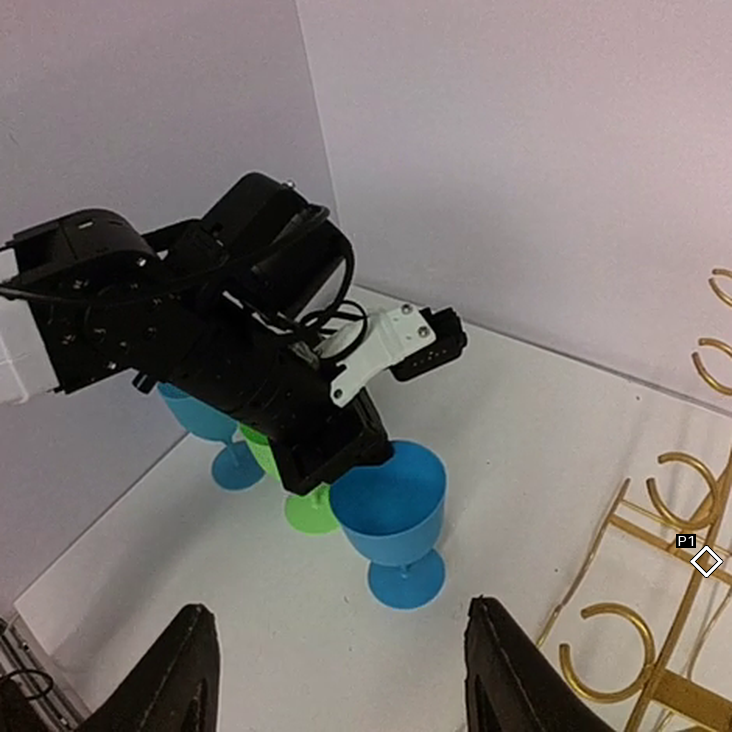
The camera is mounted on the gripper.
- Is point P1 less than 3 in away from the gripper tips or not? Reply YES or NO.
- NO
